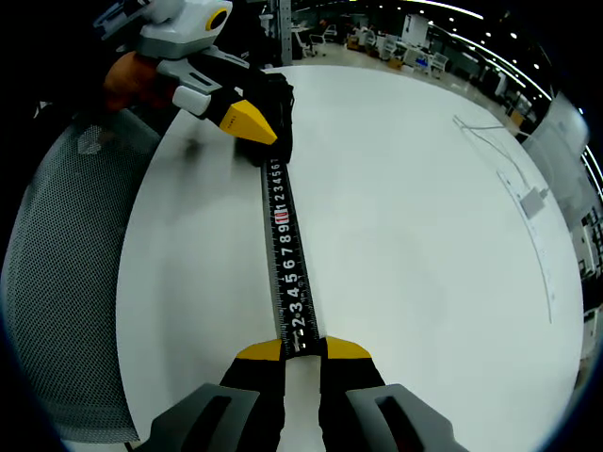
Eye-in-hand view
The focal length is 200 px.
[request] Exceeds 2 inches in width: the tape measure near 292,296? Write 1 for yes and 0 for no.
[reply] 0
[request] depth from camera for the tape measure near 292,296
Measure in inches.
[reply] 4.7 inches.
